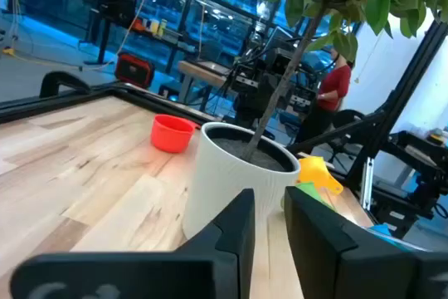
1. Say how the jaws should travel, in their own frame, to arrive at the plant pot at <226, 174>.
left by 3.0 centimetres, down by 6.4 centimetres, forward by 16.2 centimetres
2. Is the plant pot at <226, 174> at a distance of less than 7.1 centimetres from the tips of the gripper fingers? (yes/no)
no
